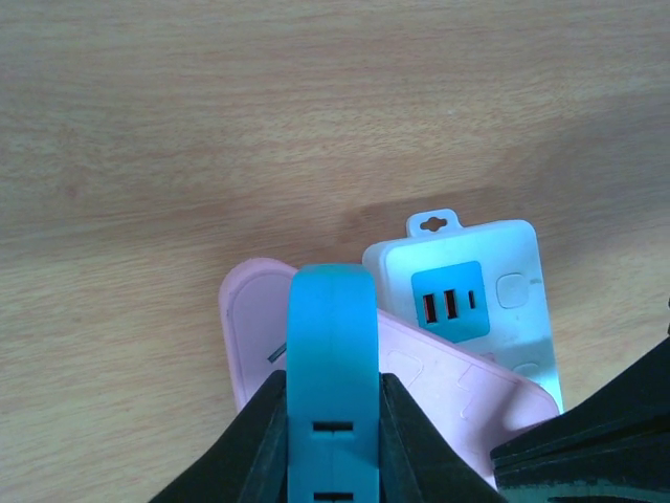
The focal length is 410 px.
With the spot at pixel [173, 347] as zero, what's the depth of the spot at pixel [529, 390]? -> roughly -3 cm
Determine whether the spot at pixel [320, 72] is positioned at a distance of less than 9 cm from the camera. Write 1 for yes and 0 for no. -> 0
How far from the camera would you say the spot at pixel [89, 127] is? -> roughly 18 cm
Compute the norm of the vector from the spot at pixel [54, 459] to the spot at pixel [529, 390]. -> roughly 19 cm
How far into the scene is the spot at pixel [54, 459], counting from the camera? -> roughly 17 cm
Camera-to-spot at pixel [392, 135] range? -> roughly 21 cm
